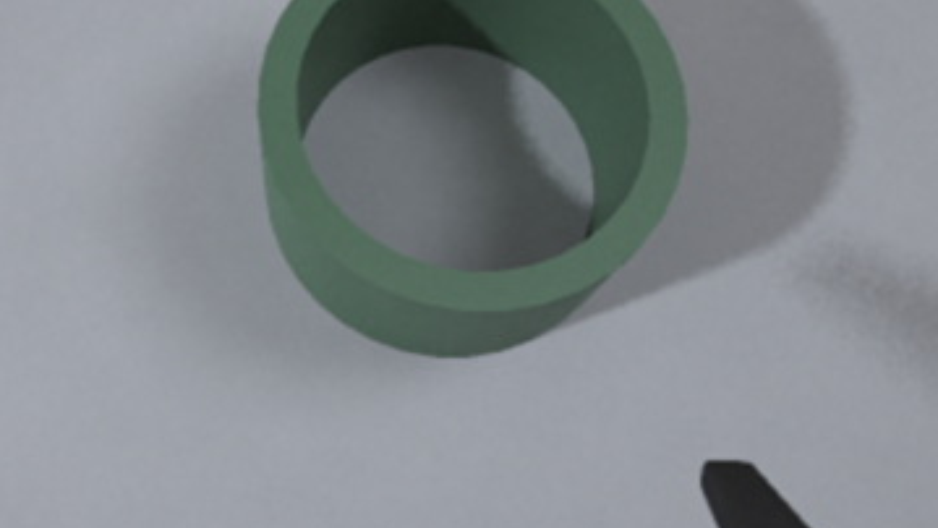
**Would you say the roll of tape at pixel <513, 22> is left or right of the gripper?**
Right.

**How far past the fingertips, in the pointing direction, is the roll of tape?**
17 cm.

**am I lined up on pixel <398, 469> to within 4 cm**
No.

